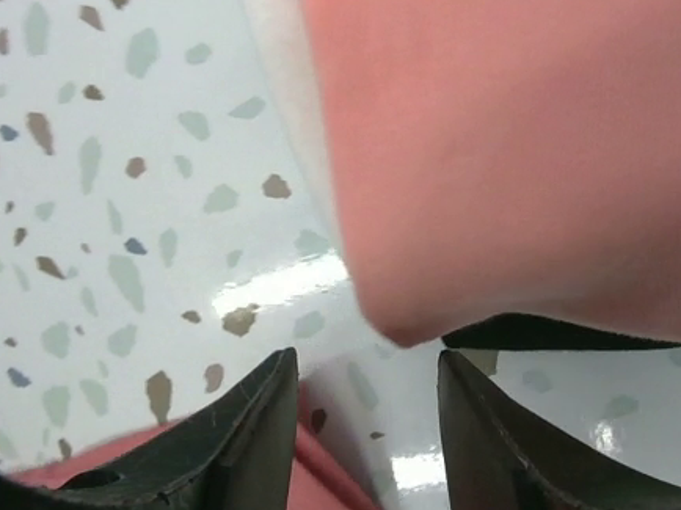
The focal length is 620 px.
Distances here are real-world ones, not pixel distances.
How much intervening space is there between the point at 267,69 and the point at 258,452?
0.097 m

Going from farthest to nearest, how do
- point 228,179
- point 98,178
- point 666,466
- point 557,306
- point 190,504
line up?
point 98,178 → point 228,179 → point 666,466 → point 557,306 → point 190,504

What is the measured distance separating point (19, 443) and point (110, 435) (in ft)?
0.220

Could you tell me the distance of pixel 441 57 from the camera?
106mm

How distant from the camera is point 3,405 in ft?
1.020

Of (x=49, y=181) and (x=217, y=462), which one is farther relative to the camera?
(x=49, y=181)

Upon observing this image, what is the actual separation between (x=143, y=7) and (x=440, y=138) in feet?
0.555

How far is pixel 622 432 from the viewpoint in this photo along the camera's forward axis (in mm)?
174

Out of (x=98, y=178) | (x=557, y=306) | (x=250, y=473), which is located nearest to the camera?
(x=250, y=473)

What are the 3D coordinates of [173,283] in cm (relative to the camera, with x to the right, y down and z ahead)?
(-6.6, 1.1, 24.7)

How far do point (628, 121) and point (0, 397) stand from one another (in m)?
0.321

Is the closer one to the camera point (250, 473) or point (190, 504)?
point (190, 504)

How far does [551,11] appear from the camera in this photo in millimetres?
93

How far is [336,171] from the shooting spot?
0.418 feet

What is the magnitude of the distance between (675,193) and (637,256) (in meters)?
0.011

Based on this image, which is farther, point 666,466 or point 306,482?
point 306,482

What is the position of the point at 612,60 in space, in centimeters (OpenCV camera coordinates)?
(3.9, -2.8, 8.8)

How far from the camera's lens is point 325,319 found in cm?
21.6

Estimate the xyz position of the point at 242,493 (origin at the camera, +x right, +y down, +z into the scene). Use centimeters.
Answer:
(-1.4, 3.4, 8.6)

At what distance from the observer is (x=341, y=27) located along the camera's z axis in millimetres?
119

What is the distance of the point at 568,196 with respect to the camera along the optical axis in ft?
0.311

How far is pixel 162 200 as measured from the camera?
243 mm

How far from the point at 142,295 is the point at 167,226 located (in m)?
0.033
